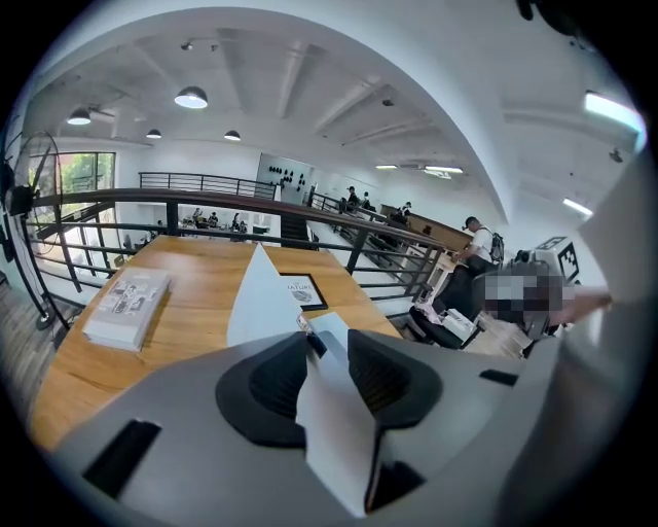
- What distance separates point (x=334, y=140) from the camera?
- about 573 centimetres
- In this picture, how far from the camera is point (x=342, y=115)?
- about 372 centimetres
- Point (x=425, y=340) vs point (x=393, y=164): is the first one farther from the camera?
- no
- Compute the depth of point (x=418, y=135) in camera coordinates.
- about 333 centimetres
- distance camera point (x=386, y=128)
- about 355 centimetres
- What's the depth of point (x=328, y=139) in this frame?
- about 564 centimetres
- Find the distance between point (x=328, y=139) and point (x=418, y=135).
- about 377 centimetres
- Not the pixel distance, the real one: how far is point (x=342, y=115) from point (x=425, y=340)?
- about 571 centimetres
